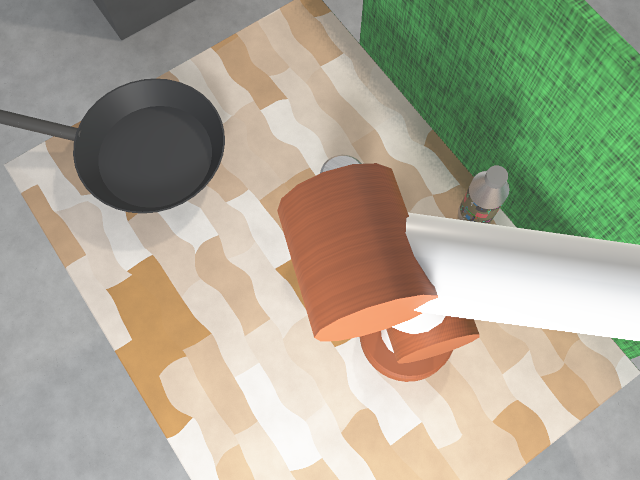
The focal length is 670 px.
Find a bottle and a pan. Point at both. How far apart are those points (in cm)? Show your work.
Bottle: at (485, 196), depth ≈ 95.5 cm
Pan: at (142, 144), depth ≈ 110.3 cm
Gap in the image plane ≈ 53.8 cm
Depth gap = 110.3 - 95.5 = 14.8 cm
Distance = sqrt(gap in the image plane^2 + depth gap^2) = sqrt(53.8^2 + 14.8^2) = 55.8 cm
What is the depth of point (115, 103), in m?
1.102
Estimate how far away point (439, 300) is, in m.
0.530
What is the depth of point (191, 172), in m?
1.085
